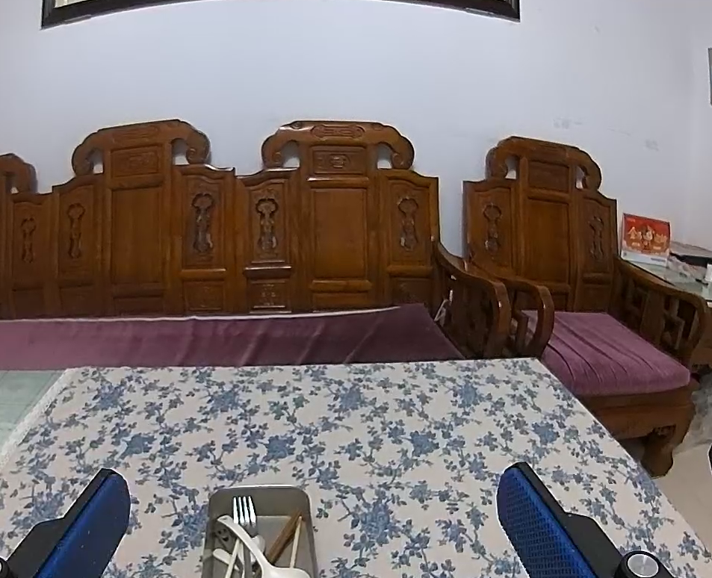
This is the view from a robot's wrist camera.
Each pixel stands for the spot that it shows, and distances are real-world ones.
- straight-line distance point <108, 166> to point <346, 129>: 0.85 metres
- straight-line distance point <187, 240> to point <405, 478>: 1.17 metres
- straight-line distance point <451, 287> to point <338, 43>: 0.93 metres
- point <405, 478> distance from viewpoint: 0.62 metres
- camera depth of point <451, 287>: 1.44 metres
